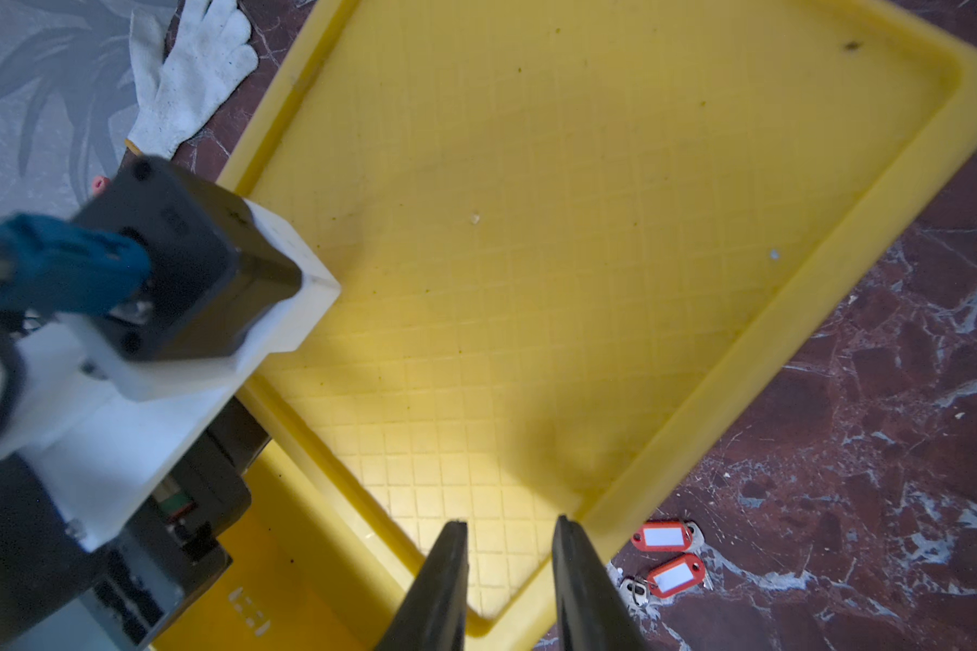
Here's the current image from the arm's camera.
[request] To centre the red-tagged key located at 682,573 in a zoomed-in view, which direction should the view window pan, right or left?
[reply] right
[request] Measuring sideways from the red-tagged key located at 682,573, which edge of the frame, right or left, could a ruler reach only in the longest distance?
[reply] left
